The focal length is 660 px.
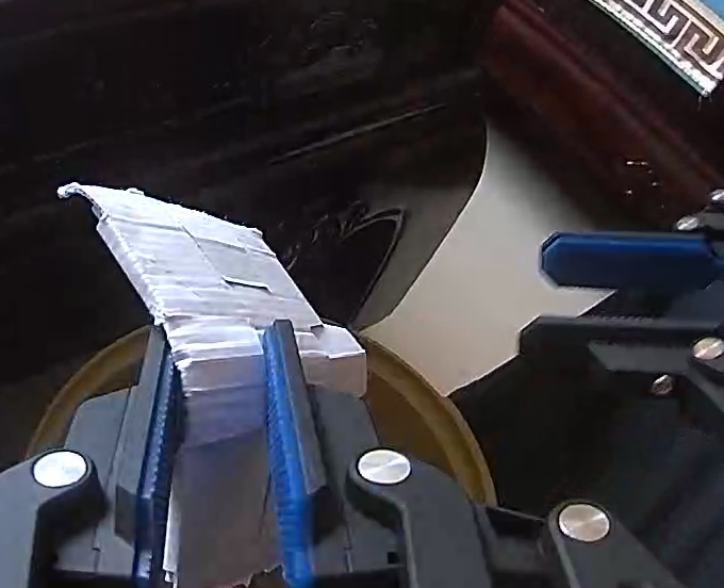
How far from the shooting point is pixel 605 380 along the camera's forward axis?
0.15 meters

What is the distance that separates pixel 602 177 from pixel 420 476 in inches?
34.08

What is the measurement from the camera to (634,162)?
819mm

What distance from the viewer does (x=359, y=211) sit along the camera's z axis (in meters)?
0.49

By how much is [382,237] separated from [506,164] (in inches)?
23.32

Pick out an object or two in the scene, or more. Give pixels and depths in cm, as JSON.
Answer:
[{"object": "round yellow bin", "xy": [442, 431], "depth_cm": 43.6}]

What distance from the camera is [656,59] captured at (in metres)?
0.74

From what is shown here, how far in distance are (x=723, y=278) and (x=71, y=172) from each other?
0.910ft

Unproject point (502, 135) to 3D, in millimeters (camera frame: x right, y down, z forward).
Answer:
(244, -258, 1079)

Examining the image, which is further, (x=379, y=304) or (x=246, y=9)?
(x=379, y=304)

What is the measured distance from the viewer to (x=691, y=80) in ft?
2.31

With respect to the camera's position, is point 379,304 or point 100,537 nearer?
point 100,537

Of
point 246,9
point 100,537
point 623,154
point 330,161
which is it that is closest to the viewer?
point 100,537

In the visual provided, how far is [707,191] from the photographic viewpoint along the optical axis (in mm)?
758

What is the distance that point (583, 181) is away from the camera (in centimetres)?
91.8

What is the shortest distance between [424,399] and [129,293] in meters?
0.21

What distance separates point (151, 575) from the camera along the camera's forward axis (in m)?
0.07

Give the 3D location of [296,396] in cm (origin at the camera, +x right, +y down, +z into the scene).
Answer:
(-1.0, 1.6, 10.2)
